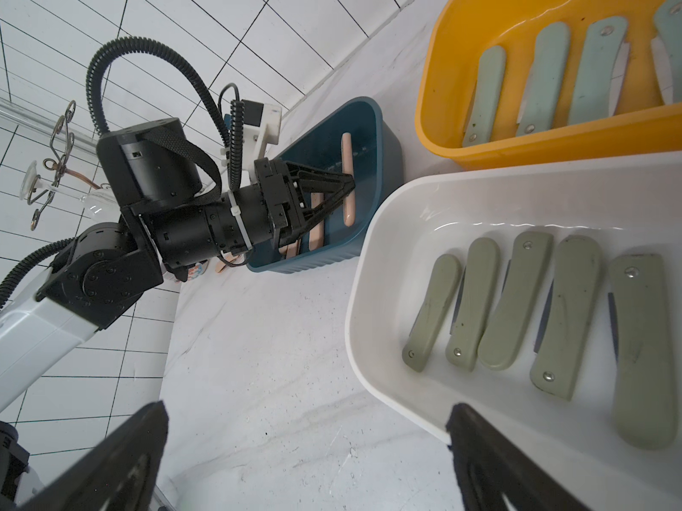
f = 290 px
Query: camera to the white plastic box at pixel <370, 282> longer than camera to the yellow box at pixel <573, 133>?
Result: yep
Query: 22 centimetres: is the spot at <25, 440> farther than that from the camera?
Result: yep
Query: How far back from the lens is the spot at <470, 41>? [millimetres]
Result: around 286 millimetres
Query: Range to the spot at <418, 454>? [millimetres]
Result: around 251 millimetres
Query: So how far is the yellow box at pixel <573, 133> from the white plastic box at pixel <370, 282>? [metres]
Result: around 0.162 metres
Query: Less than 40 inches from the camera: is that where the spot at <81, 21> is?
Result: yep
